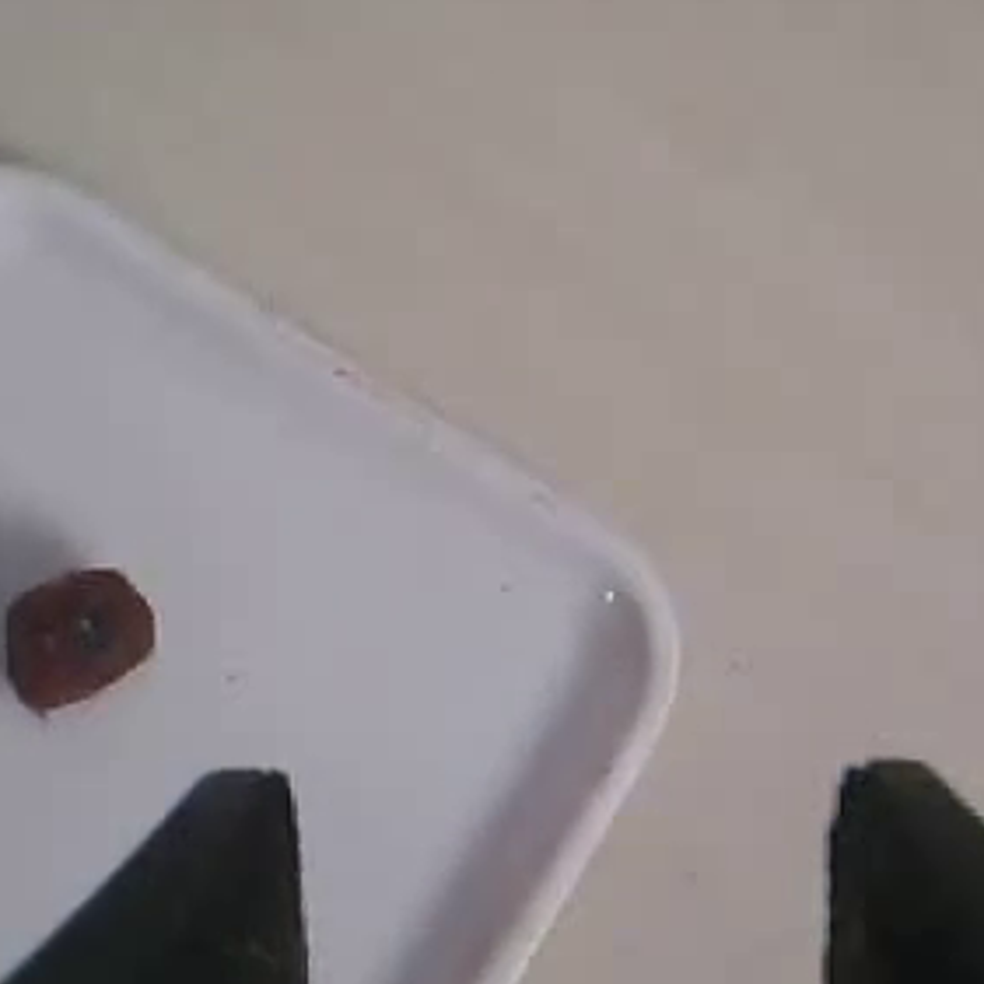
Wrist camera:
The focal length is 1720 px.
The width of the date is 2.8 centimetres.
